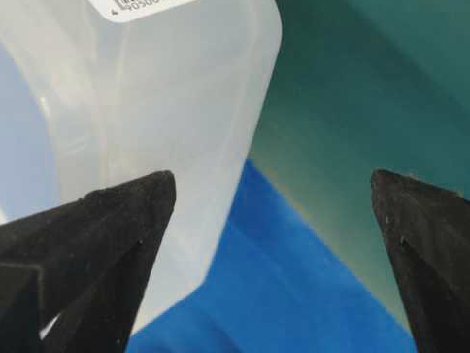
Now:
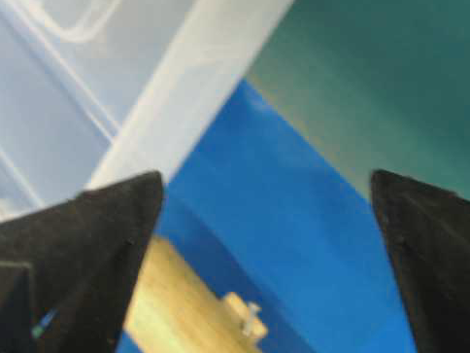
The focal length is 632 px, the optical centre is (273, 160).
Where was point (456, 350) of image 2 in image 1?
on the gripper
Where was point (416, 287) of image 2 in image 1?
on the gripper
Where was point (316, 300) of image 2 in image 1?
out of view
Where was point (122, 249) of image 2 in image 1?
on the gripper
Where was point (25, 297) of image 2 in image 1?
on the gripper
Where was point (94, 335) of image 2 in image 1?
on the gripper
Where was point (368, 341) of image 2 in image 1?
out of view
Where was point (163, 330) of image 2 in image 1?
out of view
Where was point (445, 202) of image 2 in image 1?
on the gripper
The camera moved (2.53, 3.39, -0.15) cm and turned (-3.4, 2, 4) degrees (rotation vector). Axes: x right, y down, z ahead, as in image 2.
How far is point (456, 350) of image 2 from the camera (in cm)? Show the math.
Same point in image 1: it moves with the camera, so can't triangulate
Estimated depth ≈ 11.6 cm
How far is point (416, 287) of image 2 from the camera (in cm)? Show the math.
Same point in image 1: it moves with the camera, so can't triangulate
Estimated depth ≈ 12.7 cm
